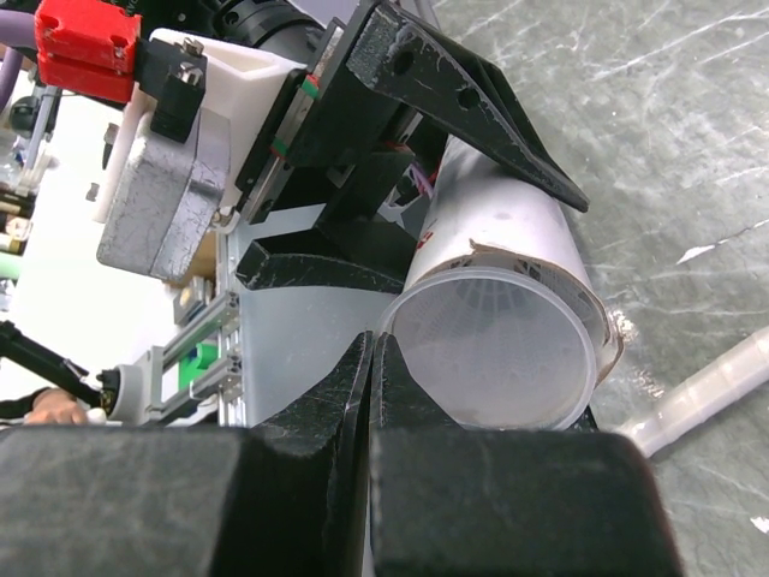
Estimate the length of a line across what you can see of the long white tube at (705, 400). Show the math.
True size ≈ 2.6 cm
Edge pixels: (691, 377), (715, 414)
Size in the image = sqrt((715 - 691)^2 + (414 - 377)^2) = 44 px
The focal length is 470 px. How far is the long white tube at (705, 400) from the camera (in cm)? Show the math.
Depth = focal length * true size / size in the image = 470 * 2.6 / 44 = 27.8 cm
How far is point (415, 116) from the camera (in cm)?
22.4
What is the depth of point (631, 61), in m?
0.413
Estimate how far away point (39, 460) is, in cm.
3.2
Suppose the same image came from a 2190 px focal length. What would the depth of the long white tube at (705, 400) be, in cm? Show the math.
Depth = focal length * true size / size in the image = 2190 * 2.6 / 44 = 129.4 cm
